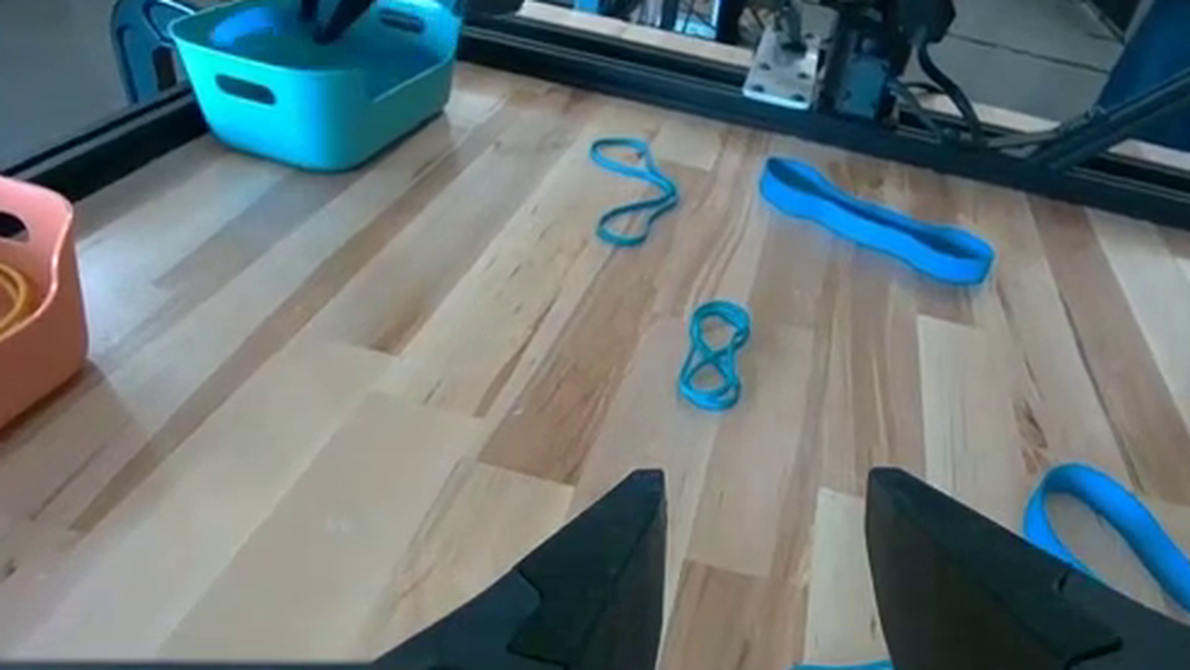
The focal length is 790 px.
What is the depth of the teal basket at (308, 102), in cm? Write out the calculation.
Real size ~ 13.6 cm
Edges: (188, 77), (447, 82)
Apparent size = sqrt((447 - 188)**2 + (82 - 77)**2) = 259 px
Depth = focal length * real size / apparent size = 790 * 13.6 / 259 = 41.5 cm
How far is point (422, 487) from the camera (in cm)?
27.2
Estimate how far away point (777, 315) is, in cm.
39.1
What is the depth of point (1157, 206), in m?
0.56
